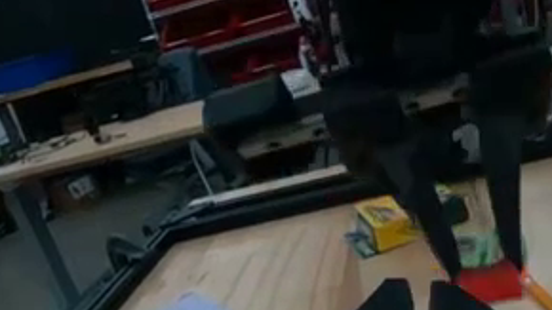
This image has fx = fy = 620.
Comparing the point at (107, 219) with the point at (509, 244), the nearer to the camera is the point at (509, 244).
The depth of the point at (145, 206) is 13.9 ft.
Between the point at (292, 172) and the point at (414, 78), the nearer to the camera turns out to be the point at (414, 78).
